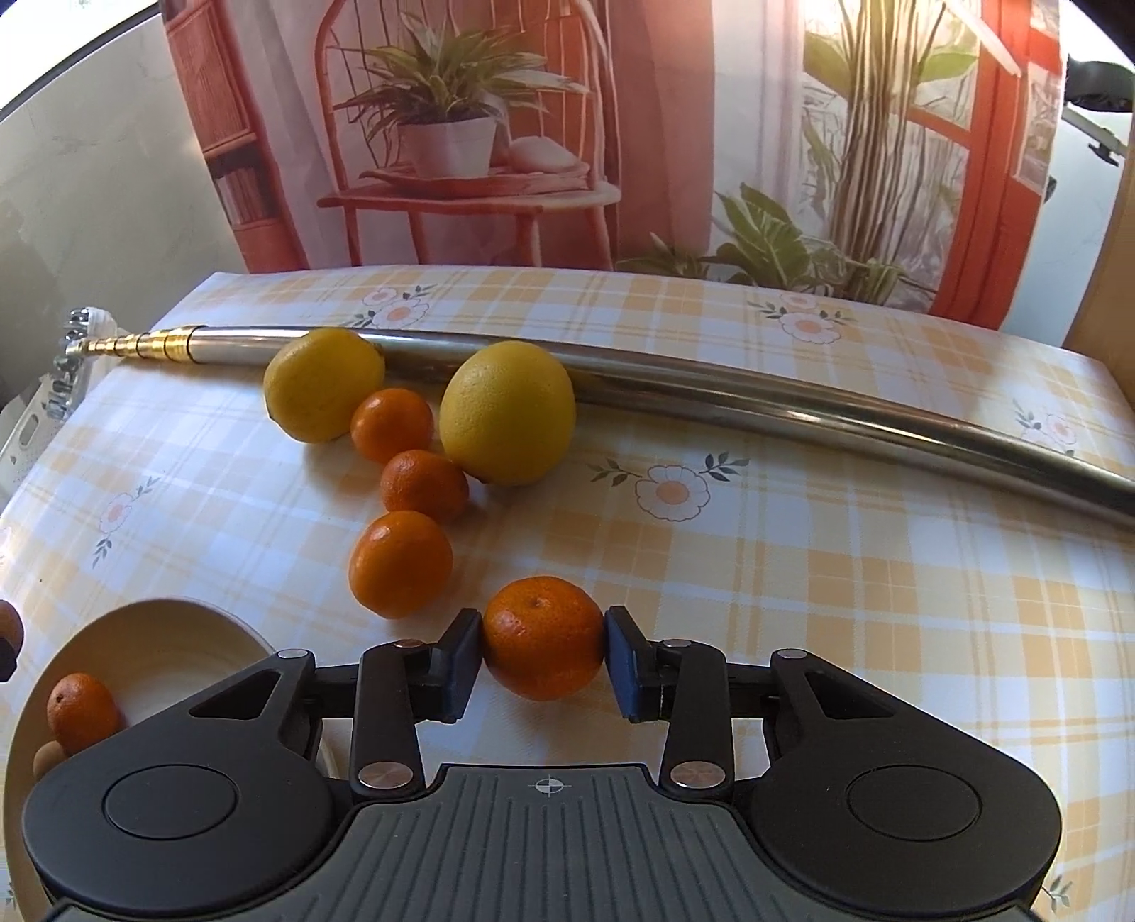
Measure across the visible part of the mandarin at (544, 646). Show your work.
Physical size ≈ 3.3 cm
Endpoints: (540, 575), (547, 700)
Apparent size = √((547 − 540)² + (700 − 575)²) = 125 px
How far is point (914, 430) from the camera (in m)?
0.19
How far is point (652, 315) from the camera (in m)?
0.31
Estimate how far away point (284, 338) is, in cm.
29.0
